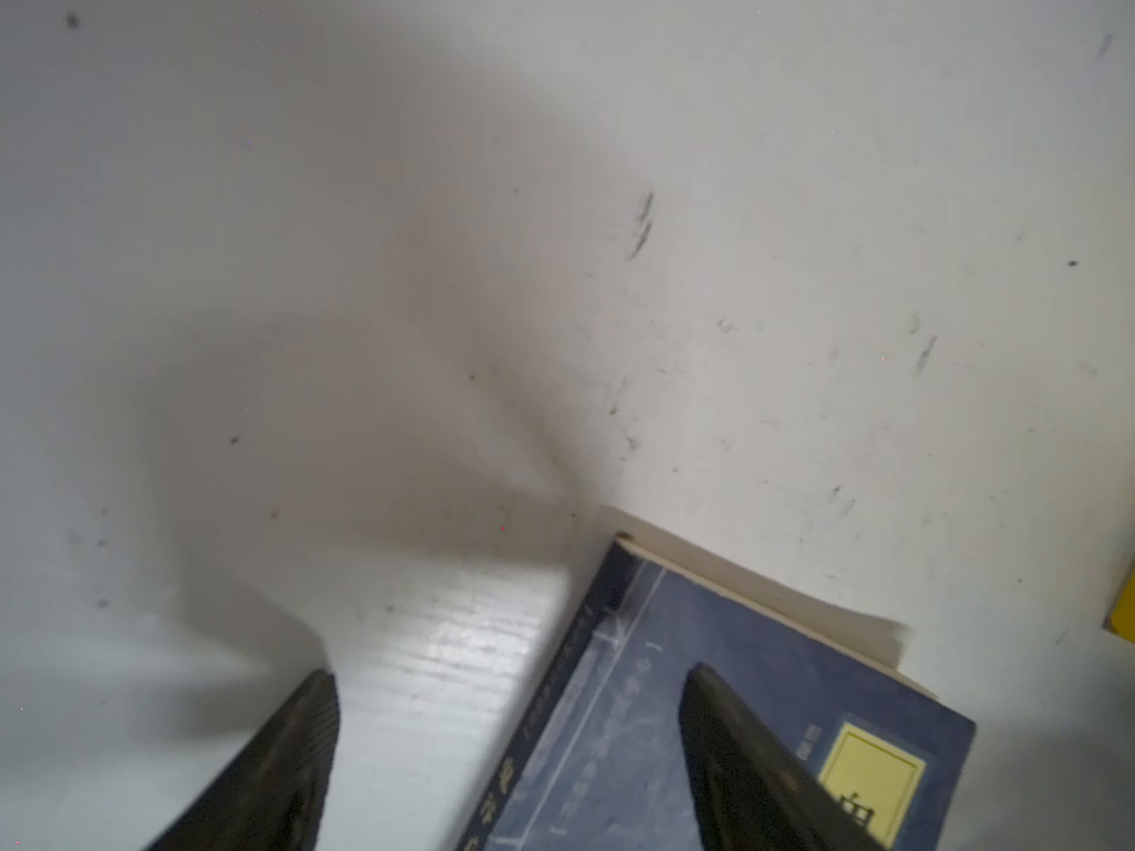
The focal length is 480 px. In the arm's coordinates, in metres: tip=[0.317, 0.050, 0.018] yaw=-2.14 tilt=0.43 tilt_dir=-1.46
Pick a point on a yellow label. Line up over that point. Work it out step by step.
Yellow label: at (872, 772)
Going straight down, the gripper lands at: (484, 652)
Gap right in the picture ≈ 0.108 m
Gap up in the picture ≈ -0.051 m
Picture right, in the arm's axes = (cos(yaw), sin(yaw)) = (cos(-2.14), sin(-2.14)) = (-0.539, -0.842)
Picture up, in the arm's axes = (-sin(yaw), cos(yaw)) = (0.842, -0.539)
Move = gap right · picture right + gap up · picture up = 0.108 · (-0.539, -0.842) + (-0.051) · (0.842, -0.539) = (-0.101, -0.063) m
Target = tip + move = (0.317, 0.050) + (-0.101, -0.063) = (0.216, -0.013) m
Length of the move = √((-0.101)² + (-0.063)²) = 0.119 m
Lined up before moving (within 0.02 m)? 0.119 ≥ 0.02, so no
